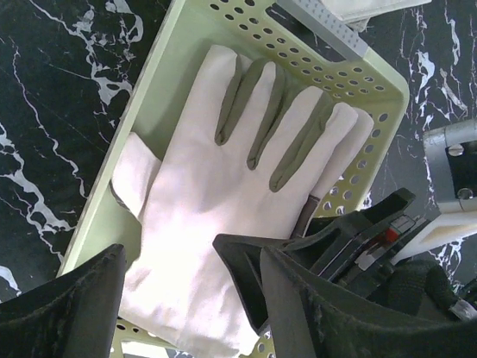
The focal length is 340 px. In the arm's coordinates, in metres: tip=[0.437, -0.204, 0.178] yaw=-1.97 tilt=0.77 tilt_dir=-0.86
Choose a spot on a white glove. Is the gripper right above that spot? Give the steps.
White glove: pixel (216, 185)
Where the gripper would land: (130, 205)
Offset right in the picture: about 0.074 m
Offset up in the picture: about 0.012 m
Picture right, in the arm's axes = (cos(yaw), sin(yaw)) = (cos(-1.97), sin(-1.97)) = (-0.389, -0.921)
Picture up, in the arm's axes = (-sin(yaw), cos(yaw)) = (0.921, -0.389)
Move = offset right * picture right + offset up * picture up = 0.074 * (-0.389, -0.921) + 0.012 * (0.921, -0.389) = (-0.018, -0.073) m
New position = tip + move = (0.437, -0.204) + (-0.018, -0.073) = (0.419, -0.277) m
Distance to move = sqrt((-0.018)^2 + (-0.073)^2) = 0.075 m
Lined up (within 0.02 m)? 0.075 >= 0.02, so no
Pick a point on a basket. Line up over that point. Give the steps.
Basket: pixel (362, 81)
Where the gripper would land: (130, 205)
Offset right in the picture: about 0.197 m
Offset up in the picture: about 0.099 m
Picture right, in the arm's axes = (cos(yaw), sin(yaw)) = (cos(-1.97), sin(-1.97)) = (-0.389, -0.921)
Picture up, in the arm's axes = (-sin(yaw), cos(yaw)) = (0.921, -0.389)
Move = offset right * picture right + offset up * picture up = 0.197 * (-0.389, -0.921) + 0.099 * (0.921, -0.389) = (0.015, -0.220) m
New position = tip + move = (0.437, -0.204) + (0.015, -0.220) = (0.452, -0.424) m
Distance to move = sqrt(0.015^2 + (-0.220)^2) = 0.221 m
Lined up before moving (within 0.02 m)? 0.221 >= 0.02, so no
